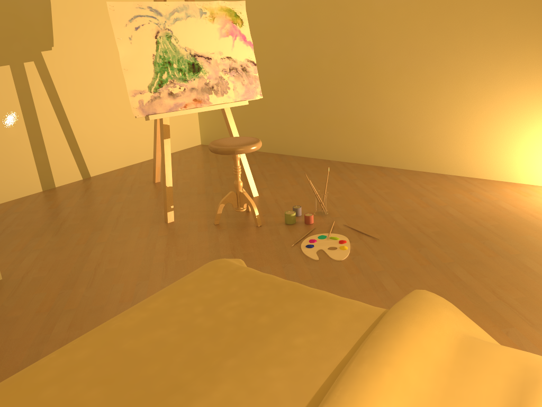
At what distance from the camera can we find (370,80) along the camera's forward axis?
4135 millimetres

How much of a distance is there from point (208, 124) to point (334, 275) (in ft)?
11.4

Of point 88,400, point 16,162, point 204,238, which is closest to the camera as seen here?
point 88,400

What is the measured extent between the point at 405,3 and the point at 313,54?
0.95 m

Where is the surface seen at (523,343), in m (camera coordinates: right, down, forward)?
(0.99, 0.55, 1.84)

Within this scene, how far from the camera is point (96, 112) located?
446 cm

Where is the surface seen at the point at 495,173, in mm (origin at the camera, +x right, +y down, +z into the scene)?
(1791, -239, 3751)

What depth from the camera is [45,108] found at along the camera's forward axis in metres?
4.06

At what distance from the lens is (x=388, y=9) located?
386 centimetres

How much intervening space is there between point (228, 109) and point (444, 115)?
177 cm

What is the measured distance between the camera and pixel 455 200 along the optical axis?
338 centimetres

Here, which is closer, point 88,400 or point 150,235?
point 88,400

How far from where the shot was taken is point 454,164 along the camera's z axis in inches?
154

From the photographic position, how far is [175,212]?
346 centimetres

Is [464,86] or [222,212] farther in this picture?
[464,86]

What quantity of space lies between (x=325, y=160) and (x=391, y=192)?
1142mm

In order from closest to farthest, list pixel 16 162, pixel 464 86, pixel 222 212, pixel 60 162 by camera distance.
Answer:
pixel 222 212, pixel 464 86, pixel 16 162, pixel 60 162

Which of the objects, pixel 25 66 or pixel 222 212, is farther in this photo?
pixel 25 66

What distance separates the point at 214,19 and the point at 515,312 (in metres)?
2.66

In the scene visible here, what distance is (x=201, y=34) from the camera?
3.29m

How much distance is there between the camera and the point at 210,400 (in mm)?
1059

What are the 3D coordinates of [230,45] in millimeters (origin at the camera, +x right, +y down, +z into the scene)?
(-297, -1157, 3437)

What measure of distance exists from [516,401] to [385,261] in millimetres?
1572
